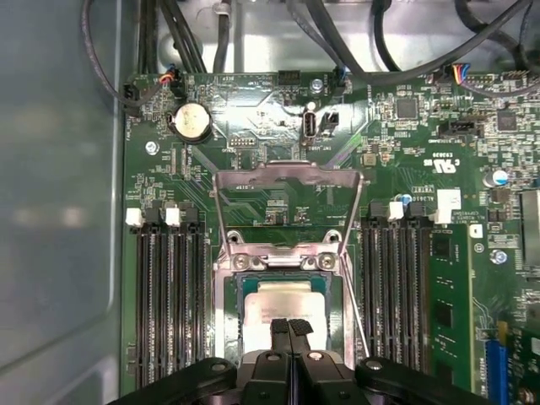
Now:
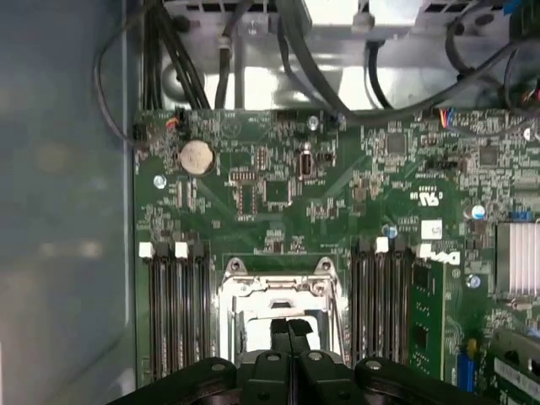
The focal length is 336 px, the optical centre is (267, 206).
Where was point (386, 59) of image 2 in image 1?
[393, 25]
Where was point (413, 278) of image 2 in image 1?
[431, 250]
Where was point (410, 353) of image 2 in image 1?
[432, 337]
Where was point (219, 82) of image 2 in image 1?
[218, 49]
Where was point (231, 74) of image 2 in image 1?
[230, 44]
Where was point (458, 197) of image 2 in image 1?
[476, 164]
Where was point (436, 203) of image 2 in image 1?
[453, 171]
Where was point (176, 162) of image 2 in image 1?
[170, 126]
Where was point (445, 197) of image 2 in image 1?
[463, 164]
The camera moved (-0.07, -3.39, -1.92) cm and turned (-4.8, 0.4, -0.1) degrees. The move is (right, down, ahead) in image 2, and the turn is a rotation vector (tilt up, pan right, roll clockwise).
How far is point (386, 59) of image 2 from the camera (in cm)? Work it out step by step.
In image 1: (393, 25)
Lens distortion: small
Corrected for the turn = (393, 25) rotated by (4.8, -0.4, 0.1) degrees = (397, -12)
Shift in y = -12 − 59 = -71 px
Pixels from centre = -12 − 206 = -218 px
Depth = (focal length × move down − pixels from centre × move ahead) ÷ shift = (336 × (-3.39) − (-218) × (-1.92)) ÷ (-71) = (-1139.04 − 418.56) ÷ (-71) = -1557.6 ÷ (-71) = 21.9 cm
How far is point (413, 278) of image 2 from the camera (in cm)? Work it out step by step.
In image 1: (431, 250)
Lens distortion: small
Corrected for the turn = (431, 250) rotated by (4.8, -0.4, 0.1) degrees = (427, 222)
Shift in y = 222 − 278 = -56 px
Pixels from centre = 222 − 206 = 16 px
Depth = (focal length × move down − pixels from centre × move ahead) ÷ shift = (336 × (-3.39) − 16 × (-1.92)) ÷ (-56) = (-1139.04 − (-30.72)) ÷ (-56) = -1108.32 ÷ (-56) = 19.8 cm
